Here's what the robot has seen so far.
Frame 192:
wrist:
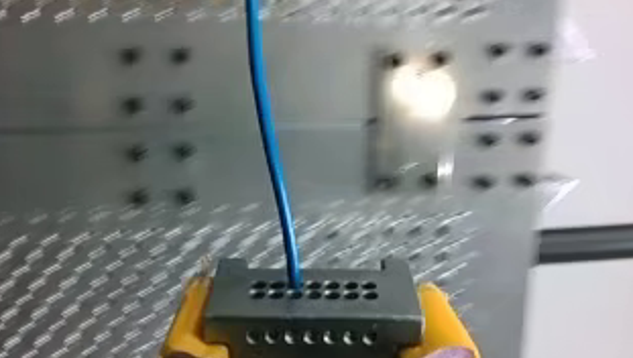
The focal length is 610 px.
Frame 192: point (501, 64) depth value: 43 cm.
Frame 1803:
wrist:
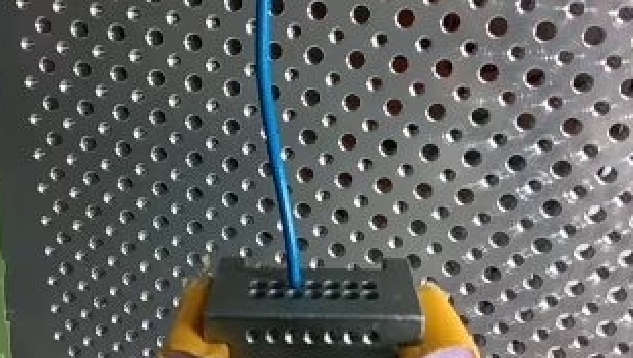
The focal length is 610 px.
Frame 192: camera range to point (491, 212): 45 cm.
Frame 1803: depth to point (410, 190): 31 cm.
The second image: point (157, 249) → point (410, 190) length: 15 cm.
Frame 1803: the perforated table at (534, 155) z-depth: 29 cm.
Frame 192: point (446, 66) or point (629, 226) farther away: Point (629, 226).
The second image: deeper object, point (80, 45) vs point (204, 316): Point (80, 45).
